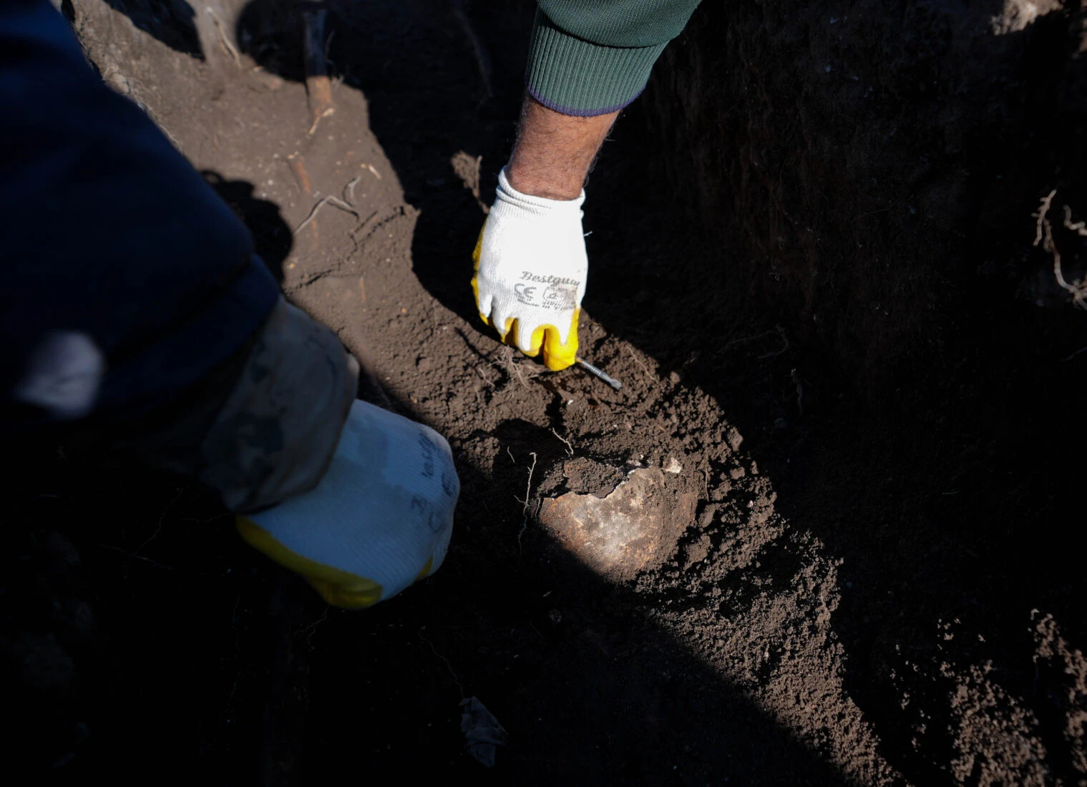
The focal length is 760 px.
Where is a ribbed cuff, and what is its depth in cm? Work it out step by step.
Location: (585, 72)
Opposite edges: (528, 64), (648, 81)
Apparent size = sqrt((648 - 528)^2 + (81 - 64)^2) = 121 px
Real size ≈ 9.2 cm
Distance = focal length * real size / apparent size = 760 * 9.2 / 121 = 57.8 cm
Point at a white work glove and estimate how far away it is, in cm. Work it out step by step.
Location: (368, 512)
Opposite edges: (295, 571), (446, 443)
Apparent size = sqrt((446 - 295)^2 + (571 - 443)^2) = 198 px
Real size ≈ 12.4 cm
Distance = focal length * real size / apparent size = 760 * 12.4 / 198 = 47.6 cm
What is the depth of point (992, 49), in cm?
43.8
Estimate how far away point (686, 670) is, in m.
0.50
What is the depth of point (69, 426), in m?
0.35
